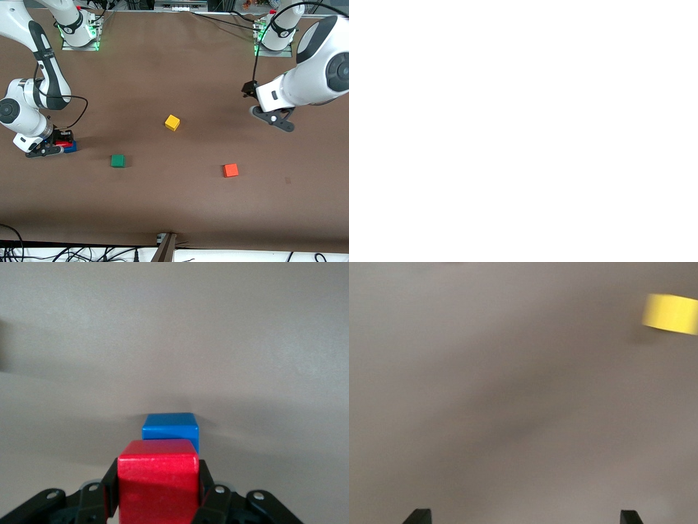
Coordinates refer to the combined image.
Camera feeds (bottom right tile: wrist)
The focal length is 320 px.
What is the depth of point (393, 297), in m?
0.418
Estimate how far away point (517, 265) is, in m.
0.437
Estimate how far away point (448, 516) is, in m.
0.532
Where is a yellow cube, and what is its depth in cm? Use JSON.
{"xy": [676, 314], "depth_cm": 46.9}
